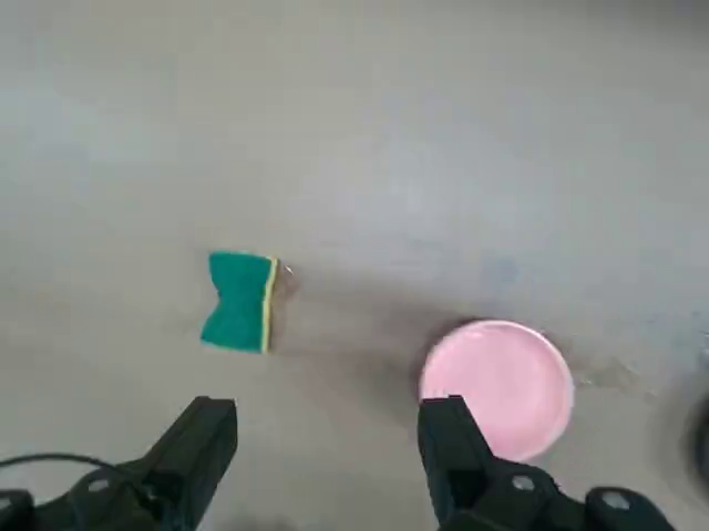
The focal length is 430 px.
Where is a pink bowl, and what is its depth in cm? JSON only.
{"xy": [513, 378], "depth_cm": 43.4}
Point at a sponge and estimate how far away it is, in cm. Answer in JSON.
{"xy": [237, 325], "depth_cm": 46.9}
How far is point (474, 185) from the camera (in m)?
0.44
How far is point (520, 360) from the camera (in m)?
0.43
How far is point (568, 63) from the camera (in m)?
0.42
